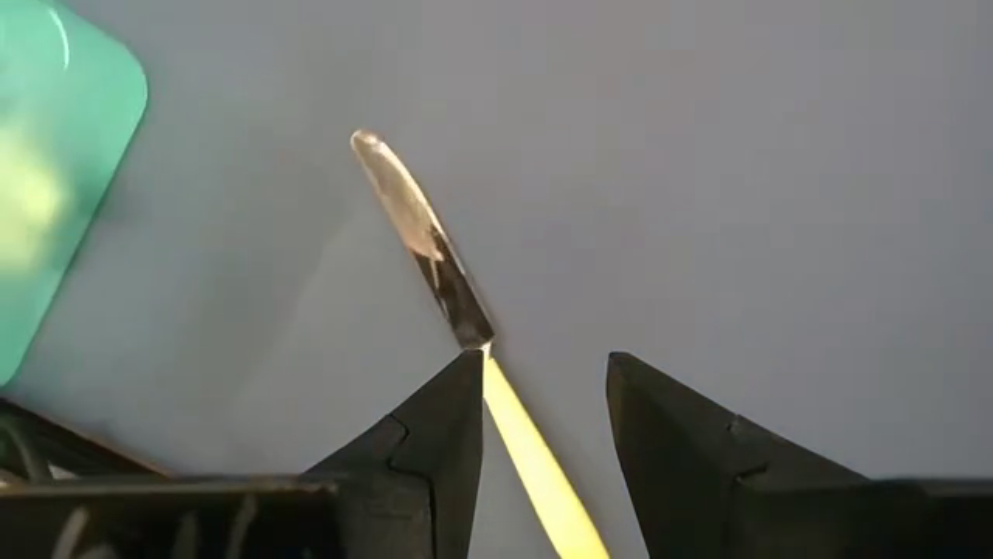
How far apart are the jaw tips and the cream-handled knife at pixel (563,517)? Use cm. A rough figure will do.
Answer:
15
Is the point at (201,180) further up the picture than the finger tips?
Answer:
yes
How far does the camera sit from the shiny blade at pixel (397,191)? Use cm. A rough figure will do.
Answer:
21
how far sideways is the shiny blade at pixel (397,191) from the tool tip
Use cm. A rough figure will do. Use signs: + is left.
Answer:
5
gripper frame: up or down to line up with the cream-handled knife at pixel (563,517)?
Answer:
down
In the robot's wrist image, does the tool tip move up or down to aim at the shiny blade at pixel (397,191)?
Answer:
up
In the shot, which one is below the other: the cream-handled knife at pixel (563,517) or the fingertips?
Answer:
the cream-handled knife at pixel (563,517)
